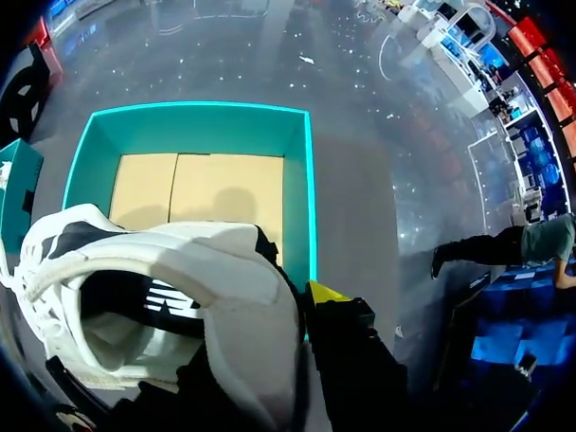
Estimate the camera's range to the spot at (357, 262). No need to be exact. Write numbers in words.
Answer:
Thirty-nine centimetres.
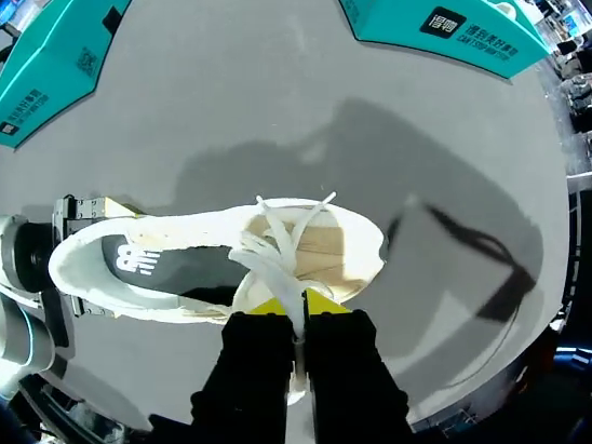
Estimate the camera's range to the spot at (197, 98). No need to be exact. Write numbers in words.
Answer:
Twenty-two centimetres.
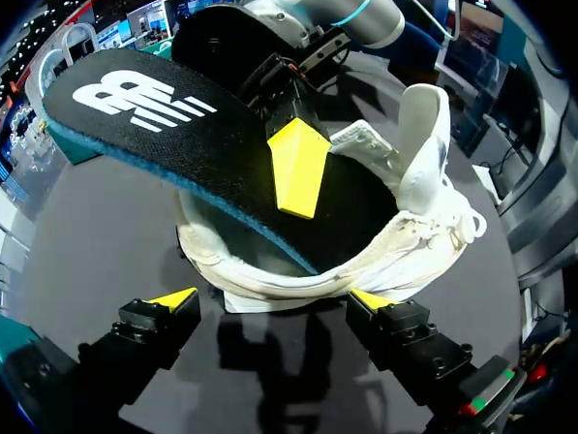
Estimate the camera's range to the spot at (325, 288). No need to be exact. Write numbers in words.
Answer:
Eleven centimetres.
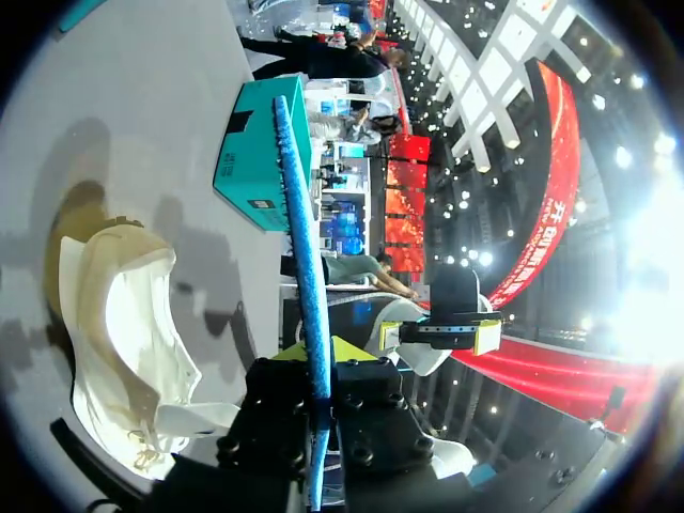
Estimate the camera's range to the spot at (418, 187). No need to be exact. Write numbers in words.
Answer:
Seven hundred twenty-seven centimetres.
